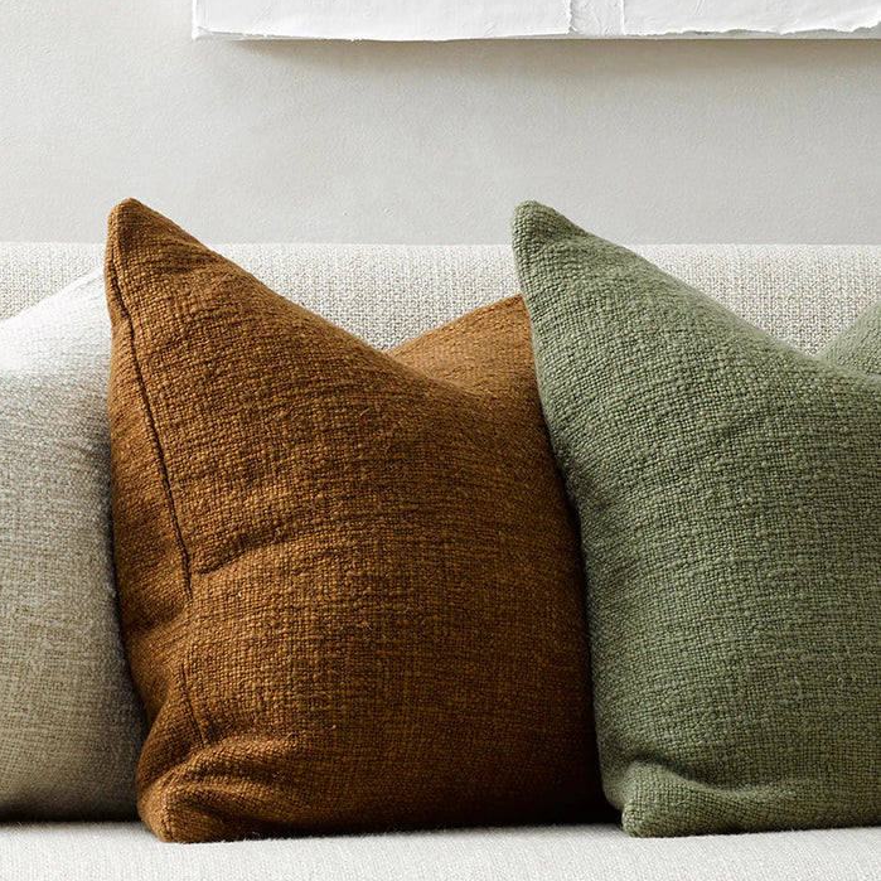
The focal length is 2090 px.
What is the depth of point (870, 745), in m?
1.520
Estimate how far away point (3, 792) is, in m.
1.546
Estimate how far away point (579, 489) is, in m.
1.635
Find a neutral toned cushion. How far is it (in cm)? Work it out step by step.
Pixel: (334, 562)
Edges: (132, 201), (468, 821)
Size in pixels = √((468 − 132)² + (821 − 201)²) = 705 px
Real size ≈ 52.0 cm
Depth = focal length × real size / size in pixels = 2090 × 52.0 / 705 = 154.2 cm
